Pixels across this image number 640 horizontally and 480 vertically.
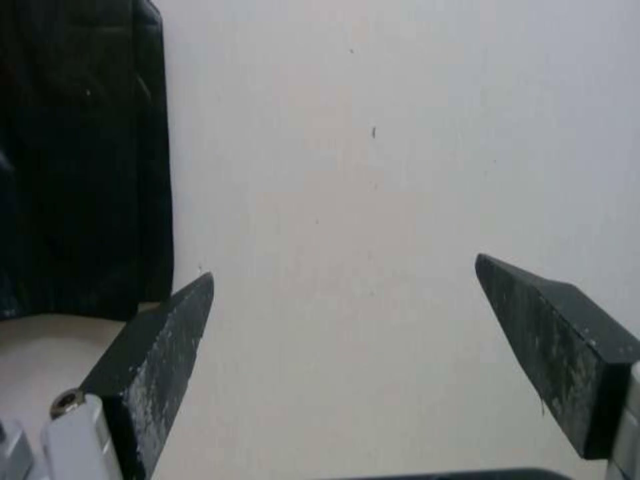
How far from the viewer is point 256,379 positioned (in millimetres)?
465

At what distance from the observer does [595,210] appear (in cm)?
54.0

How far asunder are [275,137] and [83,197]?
0.23 m

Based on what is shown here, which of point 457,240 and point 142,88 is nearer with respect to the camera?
point 142,88

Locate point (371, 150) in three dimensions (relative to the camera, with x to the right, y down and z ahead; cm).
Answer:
(7.0, -9.6, 45.3)

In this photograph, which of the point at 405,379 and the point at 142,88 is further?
the point at 405,379

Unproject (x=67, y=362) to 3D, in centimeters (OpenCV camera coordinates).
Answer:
(-33.0, 11.8, 41.6)

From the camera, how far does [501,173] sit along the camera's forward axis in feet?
1.63

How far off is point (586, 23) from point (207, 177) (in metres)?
0.59

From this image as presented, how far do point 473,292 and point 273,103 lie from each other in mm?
373

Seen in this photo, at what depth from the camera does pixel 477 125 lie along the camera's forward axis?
1.570 feet

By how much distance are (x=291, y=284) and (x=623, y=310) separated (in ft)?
1.97

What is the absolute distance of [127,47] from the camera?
341mm

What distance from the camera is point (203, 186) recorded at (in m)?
0.42

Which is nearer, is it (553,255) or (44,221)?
(44,221)

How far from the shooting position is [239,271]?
0.44 m

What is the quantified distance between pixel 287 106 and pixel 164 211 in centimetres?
18.4

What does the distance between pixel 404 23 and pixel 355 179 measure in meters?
0.17

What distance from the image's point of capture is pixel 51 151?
1.138ft

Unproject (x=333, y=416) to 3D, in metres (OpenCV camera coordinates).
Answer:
(0.019, 0.200, 0.495)

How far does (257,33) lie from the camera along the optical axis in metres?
0.41
